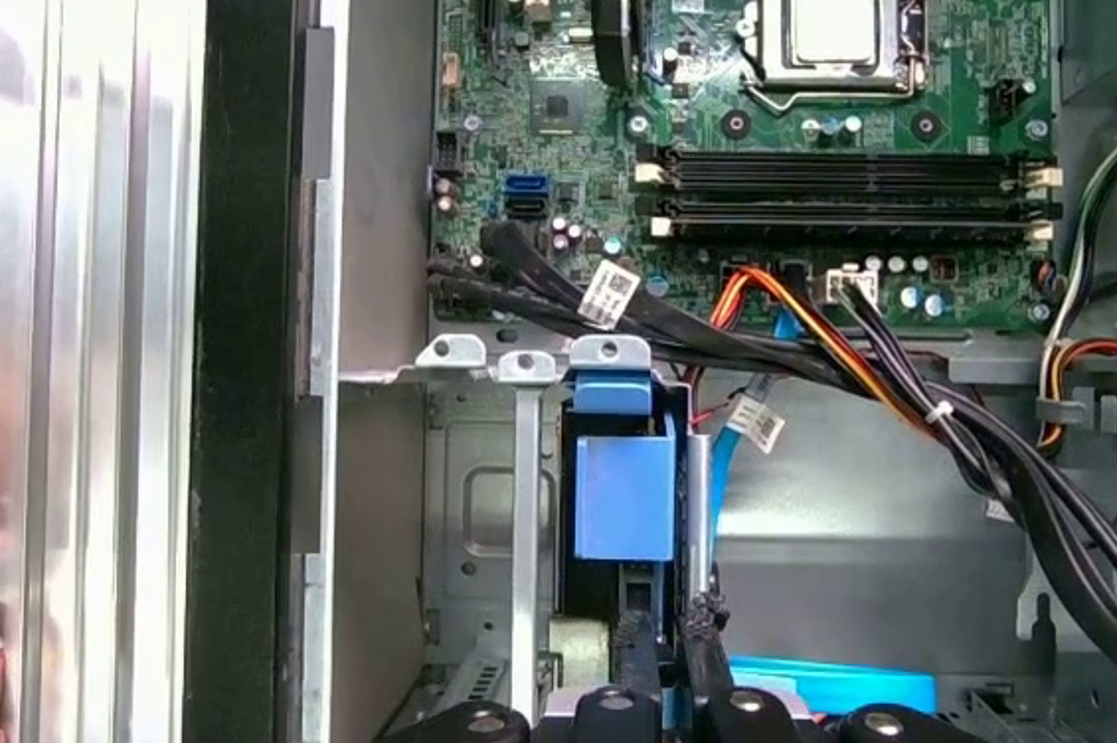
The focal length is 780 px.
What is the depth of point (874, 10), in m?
0.305
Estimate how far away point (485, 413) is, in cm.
32.0
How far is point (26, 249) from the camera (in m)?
0.334
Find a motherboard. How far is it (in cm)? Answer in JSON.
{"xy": [718, 64], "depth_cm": 31.0}
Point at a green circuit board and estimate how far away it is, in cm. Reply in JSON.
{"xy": [524, 109], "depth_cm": 31.1}
